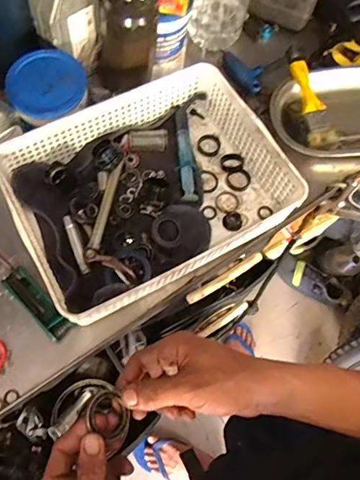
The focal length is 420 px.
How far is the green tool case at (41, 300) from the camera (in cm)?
52.1
